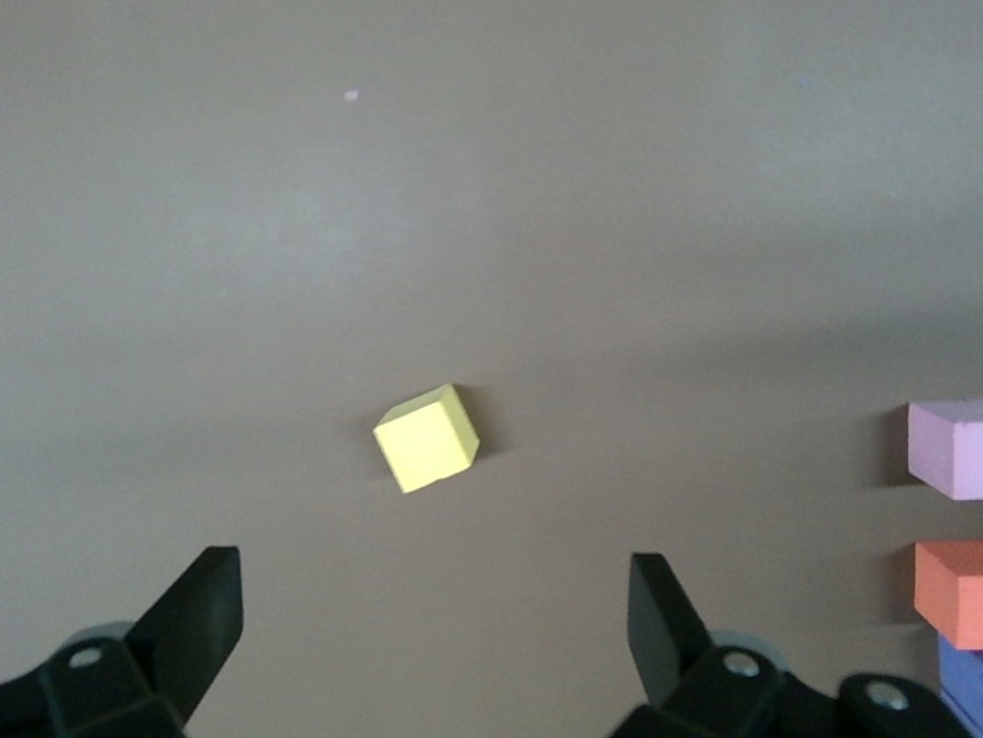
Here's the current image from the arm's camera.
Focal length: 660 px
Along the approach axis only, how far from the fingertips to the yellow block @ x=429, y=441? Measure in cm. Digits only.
35.0
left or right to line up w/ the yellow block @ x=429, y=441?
left
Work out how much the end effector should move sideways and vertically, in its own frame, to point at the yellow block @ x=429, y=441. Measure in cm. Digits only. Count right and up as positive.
(-2.9, -5.0)
